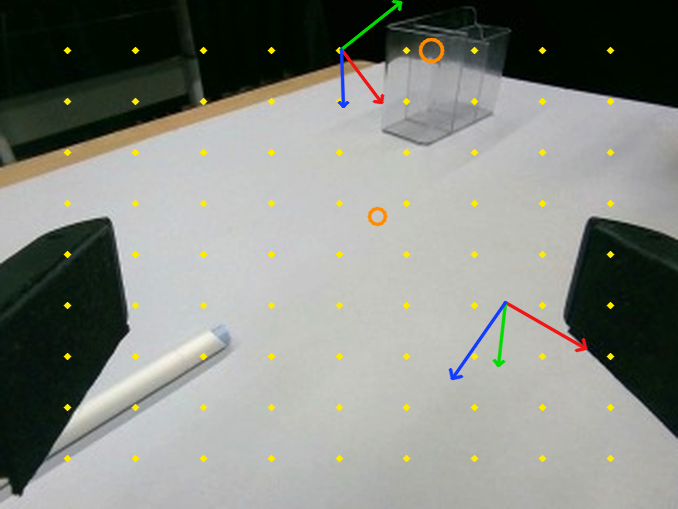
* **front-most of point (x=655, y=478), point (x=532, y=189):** point (x=655, y=478)
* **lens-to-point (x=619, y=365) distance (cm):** 8.3
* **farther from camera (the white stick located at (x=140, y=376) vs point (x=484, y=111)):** point (x=484, y=111)
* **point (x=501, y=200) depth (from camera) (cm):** 37.5
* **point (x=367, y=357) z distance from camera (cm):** 24.6
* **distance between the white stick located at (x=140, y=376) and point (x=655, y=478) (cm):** 23.1
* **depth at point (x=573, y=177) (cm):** 40.6
